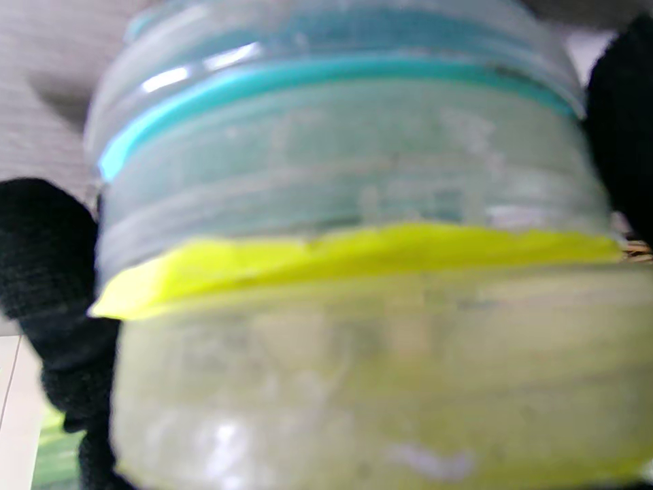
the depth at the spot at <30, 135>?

7.3 cm

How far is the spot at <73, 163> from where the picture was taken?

8.5 cm

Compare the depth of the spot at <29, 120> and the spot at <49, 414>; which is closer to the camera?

the spot at <29, 120>

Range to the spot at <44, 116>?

6.8 cm

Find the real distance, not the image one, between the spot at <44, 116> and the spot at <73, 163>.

1.9 cm

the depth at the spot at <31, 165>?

8.4 cm

